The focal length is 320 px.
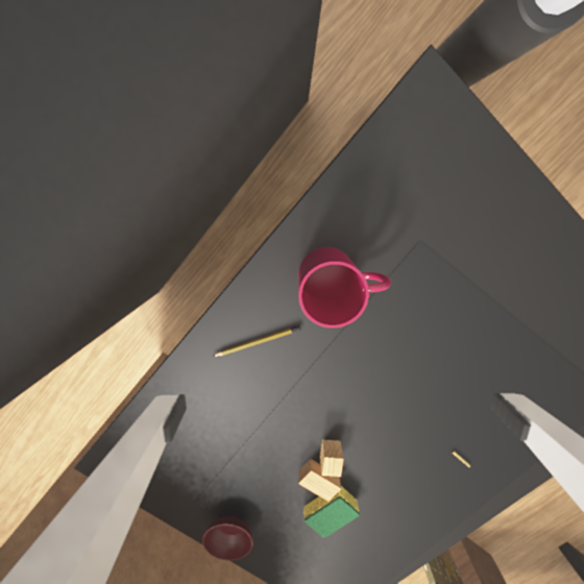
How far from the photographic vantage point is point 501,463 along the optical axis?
566 millimetres

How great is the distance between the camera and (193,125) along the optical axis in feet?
1.388

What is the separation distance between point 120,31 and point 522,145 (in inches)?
51.04

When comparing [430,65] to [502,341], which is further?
[502,341]

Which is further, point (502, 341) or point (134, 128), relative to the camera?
point (502, 341)

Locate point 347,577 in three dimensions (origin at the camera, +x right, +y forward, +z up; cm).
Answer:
(11.5, 65.9, -58.9)

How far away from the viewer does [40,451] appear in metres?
1.505

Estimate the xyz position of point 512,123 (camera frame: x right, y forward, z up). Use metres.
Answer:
(0.738, 1.068, 0.564)

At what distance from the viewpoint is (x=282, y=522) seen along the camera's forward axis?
61.5 centimetres

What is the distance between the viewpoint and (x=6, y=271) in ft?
0.981

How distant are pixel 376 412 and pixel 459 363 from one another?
155mm

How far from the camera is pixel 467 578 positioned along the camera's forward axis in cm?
144.0

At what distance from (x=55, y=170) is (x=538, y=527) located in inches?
92.90

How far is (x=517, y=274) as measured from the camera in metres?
0.464

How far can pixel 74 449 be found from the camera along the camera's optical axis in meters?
1.501

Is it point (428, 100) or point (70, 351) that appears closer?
point (428, 100)

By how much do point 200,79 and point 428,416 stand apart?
585 mm
